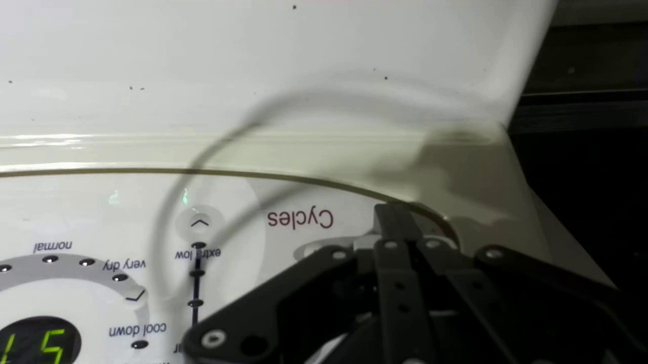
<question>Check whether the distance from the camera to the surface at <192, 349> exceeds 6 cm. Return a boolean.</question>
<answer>true</answer>
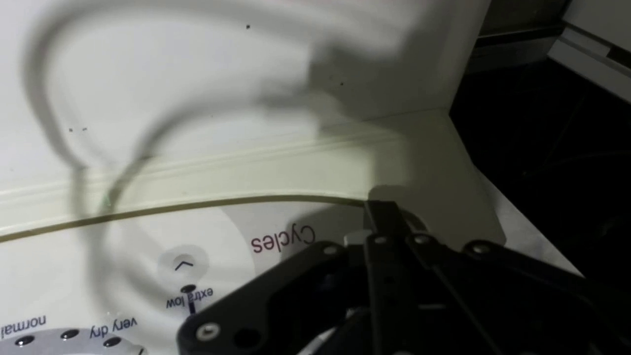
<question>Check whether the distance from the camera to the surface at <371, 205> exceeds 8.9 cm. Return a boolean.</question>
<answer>true</answer>
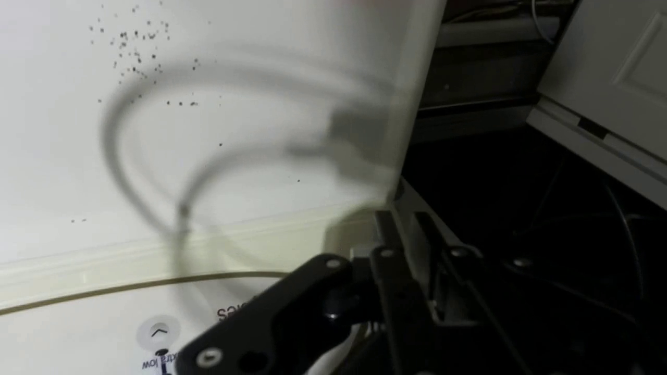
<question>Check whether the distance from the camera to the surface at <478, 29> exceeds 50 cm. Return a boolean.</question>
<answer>true</answer>
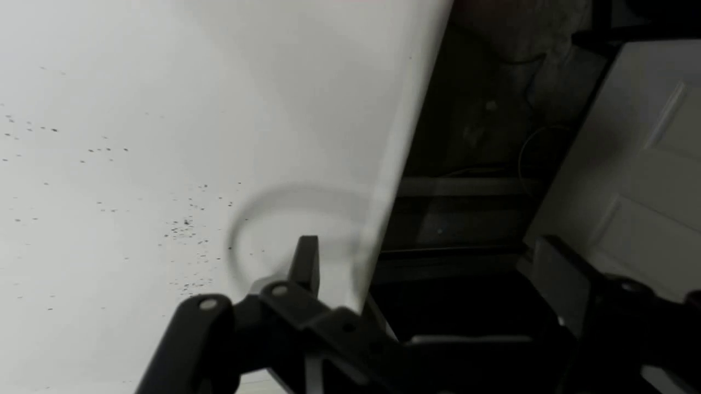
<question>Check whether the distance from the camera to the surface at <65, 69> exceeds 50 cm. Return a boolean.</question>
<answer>false</answer>
